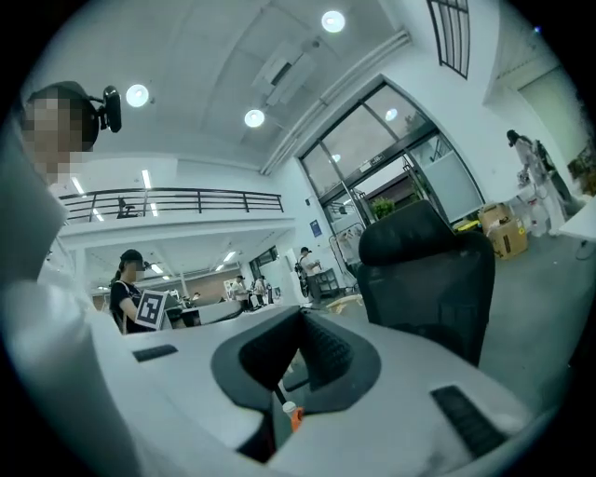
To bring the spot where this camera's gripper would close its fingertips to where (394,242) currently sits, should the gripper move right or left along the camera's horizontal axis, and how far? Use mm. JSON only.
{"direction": "right", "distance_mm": 340}

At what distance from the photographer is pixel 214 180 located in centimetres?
364.1

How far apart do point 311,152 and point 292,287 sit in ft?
14.519

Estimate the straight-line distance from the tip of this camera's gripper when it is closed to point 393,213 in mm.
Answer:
513

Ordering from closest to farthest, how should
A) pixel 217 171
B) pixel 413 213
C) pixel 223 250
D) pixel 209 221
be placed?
pixel 413 213 < pixel 209 221 < pixel 217 171 < pixel 223 250

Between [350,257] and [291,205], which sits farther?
[291,205]

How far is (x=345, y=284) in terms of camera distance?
3397 millimetres

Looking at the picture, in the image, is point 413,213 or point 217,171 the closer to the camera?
point 413,213

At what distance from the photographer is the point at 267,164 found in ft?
15.261

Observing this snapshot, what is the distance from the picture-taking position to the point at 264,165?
4.692 meters

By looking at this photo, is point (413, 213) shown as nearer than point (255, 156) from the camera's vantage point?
Yes

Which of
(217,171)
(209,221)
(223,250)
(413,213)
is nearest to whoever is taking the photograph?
(413,213)

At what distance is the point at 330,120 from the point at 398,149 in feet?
6.904

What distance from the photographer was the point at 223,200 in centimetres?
353.9

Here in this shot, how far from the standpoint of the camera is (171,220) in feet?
7.450

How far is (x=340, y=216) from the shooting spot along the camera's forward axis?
12.489 feet

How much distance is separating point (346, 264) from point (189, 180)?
4.809 meters

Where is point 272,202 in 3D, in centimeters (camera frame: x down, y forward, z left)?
(-108.8, 467.8, 93.4)

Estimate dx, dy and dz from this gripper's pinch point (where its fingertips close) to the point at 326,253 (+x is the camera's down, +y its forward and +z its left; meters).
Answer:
(0.478, 3.670, -0.735)

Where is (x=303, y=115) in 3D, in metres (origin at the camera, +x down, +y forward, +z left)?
(-3.322, 3.252, -0.093)

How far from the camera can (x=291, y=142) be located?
3.961m

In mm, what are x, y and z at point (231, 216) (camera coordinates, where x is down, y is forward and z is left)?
(-445, 3279, 1700)

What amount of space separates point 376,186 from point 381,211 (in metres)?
0.719

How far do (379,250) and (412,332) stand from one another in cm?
32.7

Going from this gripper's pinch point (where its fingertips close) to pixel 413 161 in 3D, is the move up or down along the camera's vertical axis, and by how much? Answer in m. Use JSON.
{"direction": "up", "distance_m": 1.589}

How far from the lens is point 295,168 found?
4.377m

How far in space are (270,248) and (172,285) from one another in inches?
202.71
